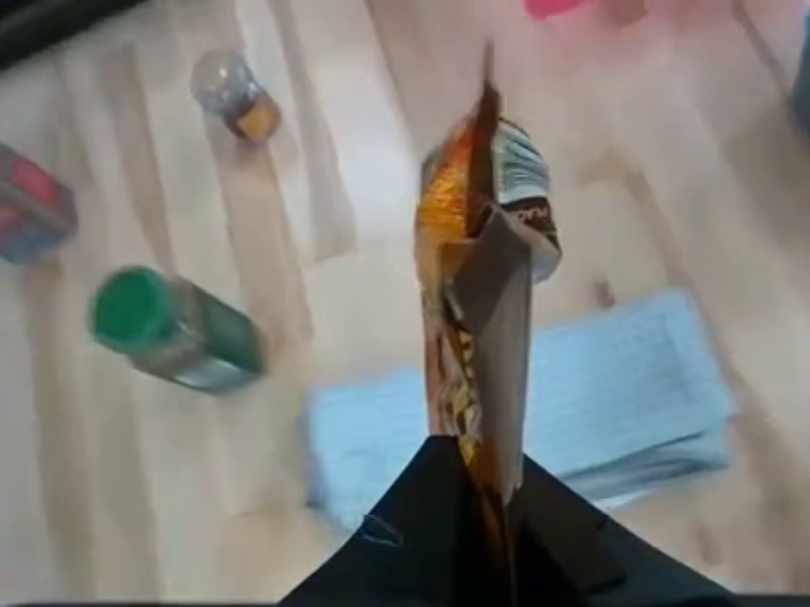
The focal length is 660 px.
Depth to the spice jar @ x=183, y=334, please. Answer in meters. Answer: Looks like 0.334 meters.
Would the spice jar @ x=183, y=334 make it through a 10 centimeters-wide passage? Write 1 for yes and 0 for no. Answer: 1
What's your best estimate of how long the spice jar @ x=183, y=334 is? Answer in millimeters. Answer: Looks like 104 millimeters.
